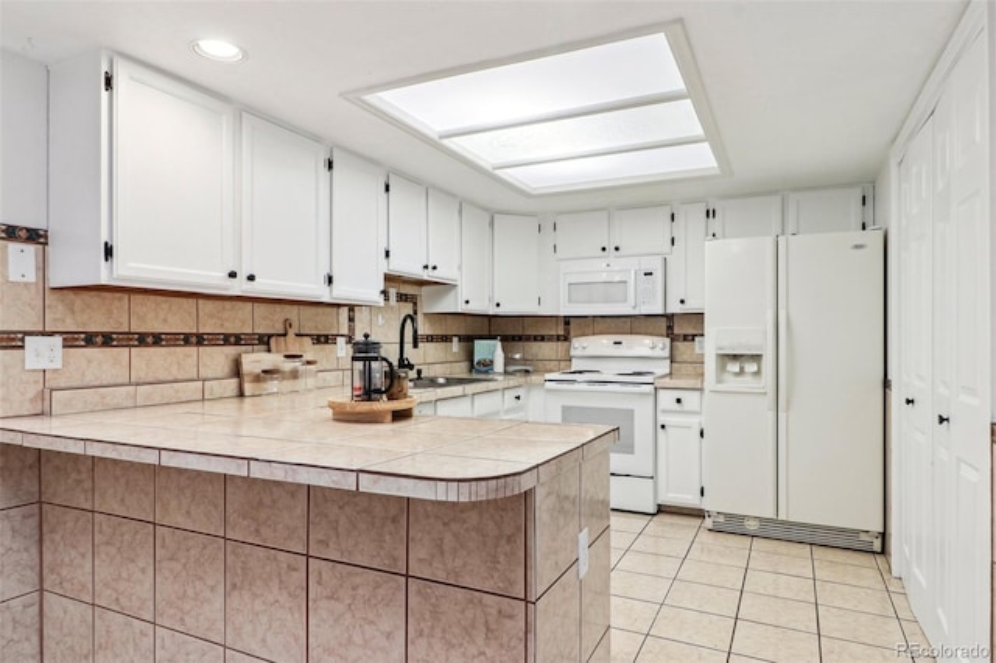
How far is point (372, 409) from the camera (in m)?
1.851
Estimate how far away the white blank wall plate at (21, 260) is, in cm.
196.9
